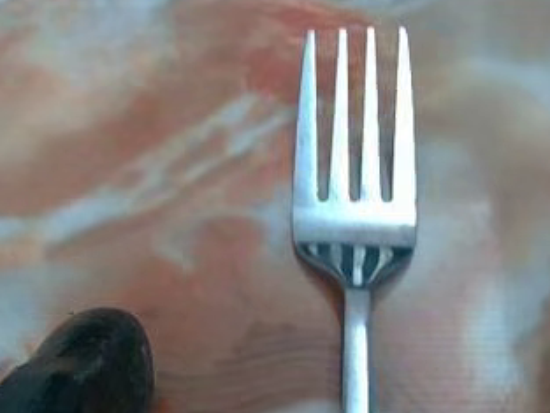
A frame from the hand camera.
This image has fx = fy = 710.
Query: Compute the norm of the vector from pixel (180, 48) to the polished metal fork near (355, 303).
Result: About 0.080 metres.
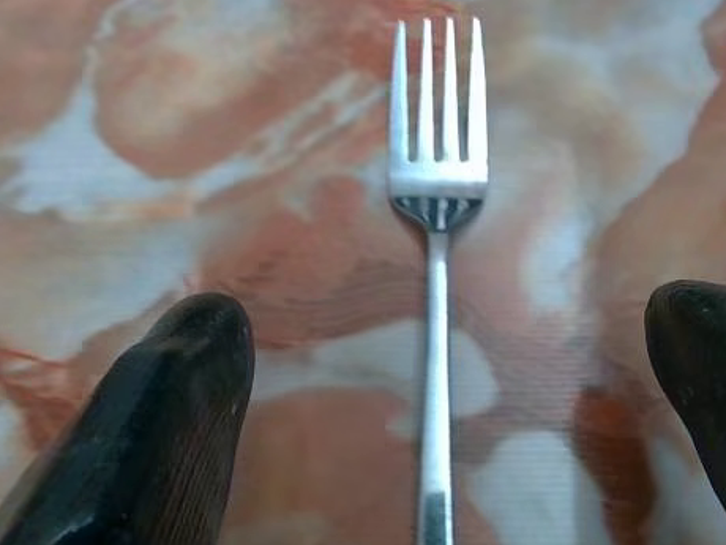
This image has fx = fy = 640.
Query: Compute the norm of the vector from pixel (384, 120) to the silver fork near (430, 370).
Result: About 0.064 metres.
